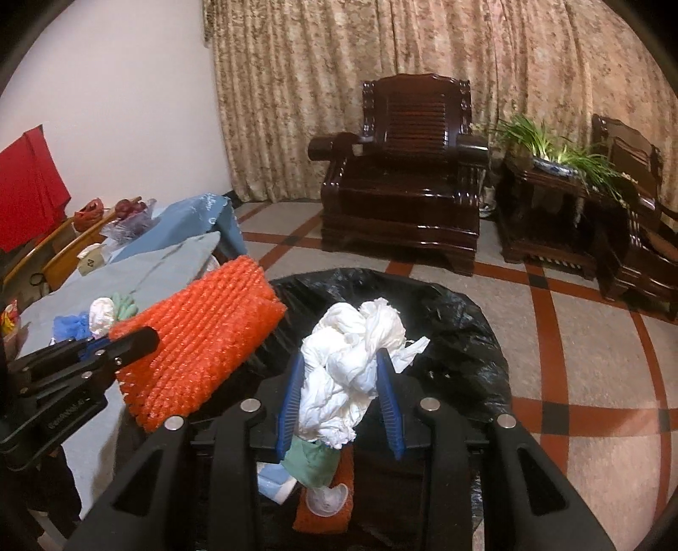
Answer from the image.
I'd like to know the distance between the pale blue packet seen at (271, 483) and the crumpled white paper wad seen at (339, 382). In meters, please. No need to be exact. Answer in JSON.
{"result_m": 0.22}
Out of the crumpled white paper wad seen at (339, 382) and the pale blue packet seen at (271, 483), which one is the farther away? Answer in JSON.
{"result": "pale blue packet"}
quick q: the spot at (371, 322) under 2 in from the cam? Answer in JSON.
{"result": false}
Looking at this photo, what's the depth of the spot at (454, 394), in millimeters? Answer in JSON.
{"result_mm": 172}
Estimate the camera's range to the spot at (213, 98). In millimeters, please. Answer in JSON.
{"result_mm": 1855}
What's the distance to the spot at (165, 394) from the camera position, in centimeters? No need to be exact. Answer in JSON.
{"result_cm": 12}
